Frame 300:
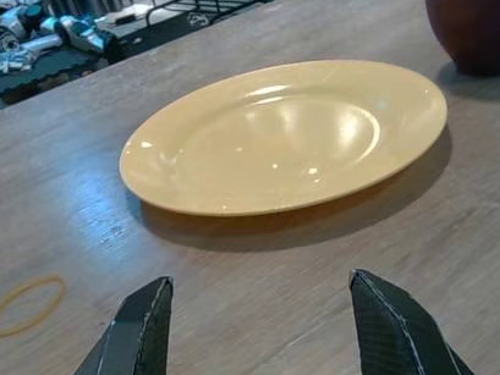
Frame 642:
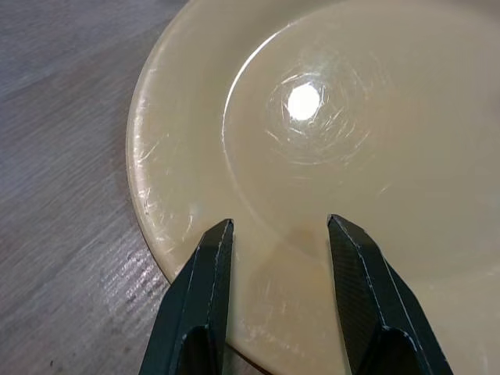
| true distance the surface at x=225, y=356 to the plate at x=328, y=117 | 9.5 centimeters. |
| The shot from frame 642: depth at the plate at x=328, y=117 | 13.0 centimeters. |
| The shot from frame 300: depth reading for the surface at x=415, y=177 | 27.7 centimeters. |
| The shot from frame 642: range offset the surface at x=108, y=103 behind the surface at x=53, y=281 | 4.0 centimeters. |
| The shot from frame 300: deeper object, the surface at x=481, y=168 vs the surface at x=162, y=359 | The surface at x=481, y=168. |
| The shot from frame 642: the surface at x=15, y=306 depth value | 10.6 centimeters. |
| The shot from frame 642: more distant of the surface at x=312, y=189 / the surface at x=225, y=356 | The surface at x=312, y=189. |
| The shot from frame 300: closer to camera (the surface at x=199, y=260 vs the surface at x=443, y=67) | The surface at x=199, y=260. |
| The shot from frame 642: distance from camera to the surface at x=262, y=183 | 12.0 centimeters. |
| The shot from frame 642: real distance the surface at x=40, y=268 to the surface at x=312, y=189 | 10.1 centimeters. |
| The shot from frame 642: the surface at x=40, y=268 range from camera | 11.2 centimeters. |
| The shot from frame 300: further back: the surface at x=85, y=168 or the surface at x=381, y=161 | The surface at x=85, y=168. |
